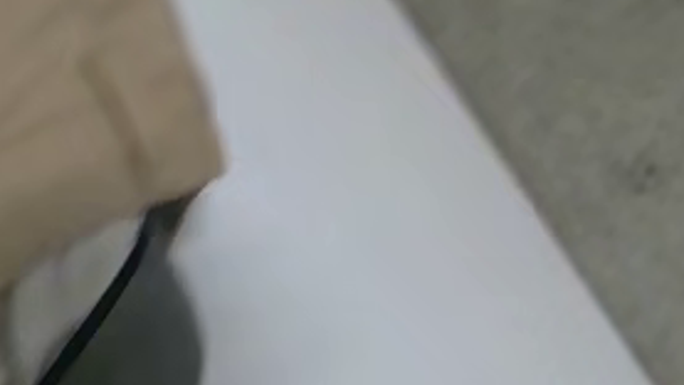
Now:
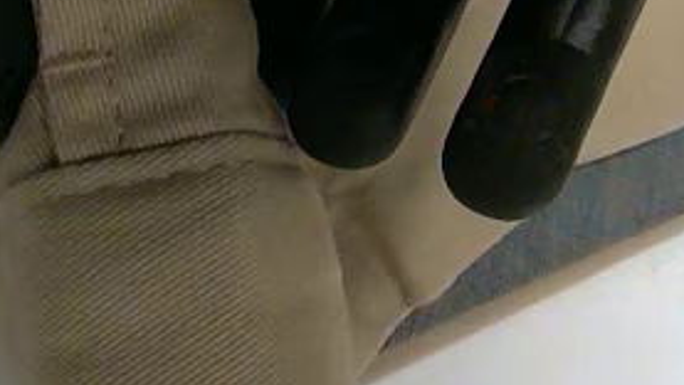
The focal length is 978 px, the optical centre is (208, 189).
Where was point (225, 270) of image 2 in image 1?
out of view
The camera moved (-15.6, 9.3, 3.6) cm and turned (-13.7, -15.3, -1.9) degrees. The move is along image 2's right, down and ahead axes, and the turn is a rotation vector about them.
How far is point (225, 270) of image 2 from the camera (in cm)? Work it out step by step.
Same point in image 1: out of view, so can't triangulate
Depth by eye ≈ 10.5 cm
